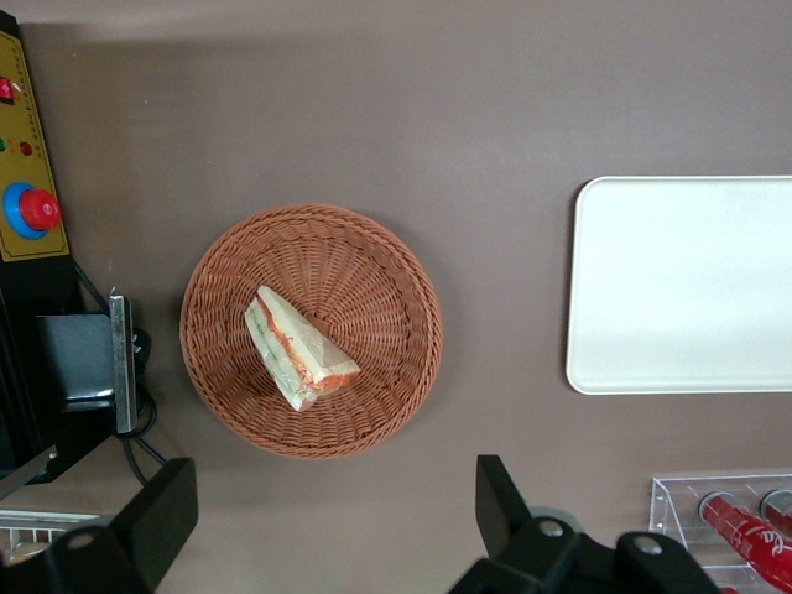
Operator: If the round reddish-brown basket at (337, 265) were laid flat and centered on top of the sandwich, would it overhang the edges?
Robot: yes
Operator: If you resized a life-size image of the sandwich to match the actual dimensions of the round reddish-brown basket at (337, 265), would you be enlarging it?
Robot: yes
